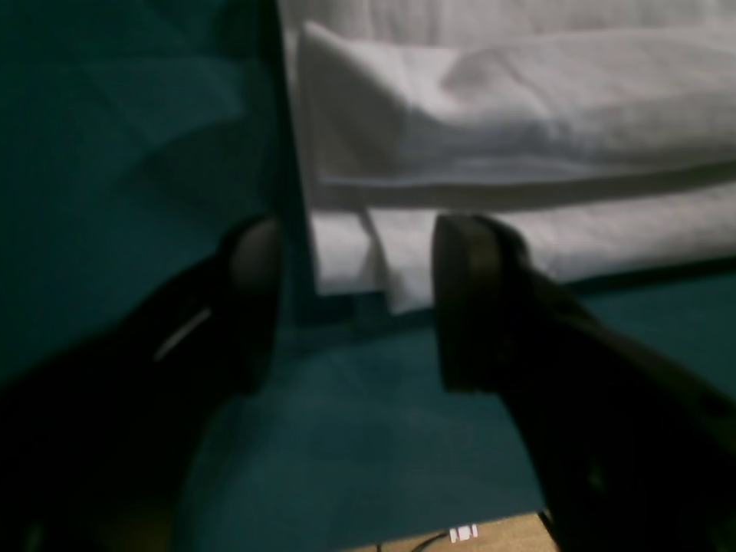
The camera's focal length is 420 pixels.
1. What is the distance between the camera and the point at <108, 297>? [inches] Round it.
Approximately 5 in.
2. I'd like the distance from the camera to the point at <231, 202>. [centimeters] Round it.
Approximately 14 cm.
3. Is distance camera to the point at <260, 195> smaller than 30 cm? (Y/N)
Y.
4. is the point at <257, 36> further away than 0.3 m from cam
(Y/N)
N.
